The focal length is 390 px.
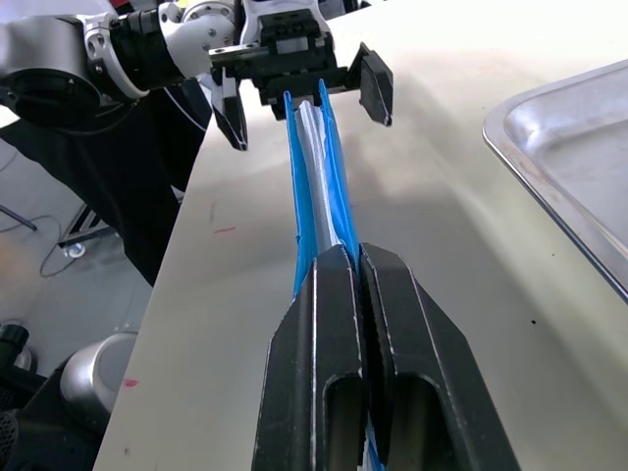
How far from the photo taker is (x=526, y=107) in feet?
0.748

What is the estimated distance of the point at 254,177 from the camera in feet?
0.992

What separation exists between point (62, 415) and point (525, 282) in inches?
13.96

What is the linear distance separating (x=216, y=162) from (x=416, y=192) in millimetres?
187

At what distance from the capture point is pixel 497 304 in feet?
0.512

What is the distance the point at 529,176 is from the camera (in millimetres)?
188

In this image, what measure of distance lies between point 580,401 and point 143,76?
1.105ft

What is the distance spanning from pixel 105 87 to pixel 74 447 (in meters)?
0.283

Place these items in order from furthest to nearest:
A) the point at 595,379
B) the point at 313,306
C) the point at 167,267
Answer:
the point at 167,267 → the point at 595,379 → the point at 313,306

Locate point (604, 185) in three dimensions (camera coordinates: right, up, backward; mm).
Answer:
(142, 22, -186)

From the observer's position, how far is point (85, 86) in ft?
0.938

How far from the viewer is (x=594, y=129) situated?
0.719ft

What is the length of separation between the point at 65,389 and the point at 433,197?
1.111 feet

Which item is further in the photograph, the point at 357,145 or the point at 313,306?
the point at 357,145

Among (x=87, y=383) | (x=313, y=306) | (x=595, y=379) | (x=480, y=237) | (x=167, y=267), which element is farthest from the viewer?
(x=87, y=383)

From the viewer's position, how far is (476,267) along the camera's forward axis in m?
0.173

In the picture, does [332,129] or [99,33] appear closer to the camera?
[332,129]

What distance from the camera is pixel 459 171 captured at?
0.742 ft

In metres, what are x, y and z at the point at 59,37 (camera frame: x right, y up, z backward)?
(-0.186, 0.141, -0.276)

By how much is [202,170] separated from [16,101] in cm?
13.8

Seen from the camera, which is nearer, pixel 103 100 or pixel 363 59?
pixel 363 59

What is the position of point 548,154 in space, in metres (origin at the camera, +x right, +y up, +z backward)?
(0.128, 0.042, -0.209)

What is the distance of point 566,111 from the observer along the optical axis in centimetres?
22.5
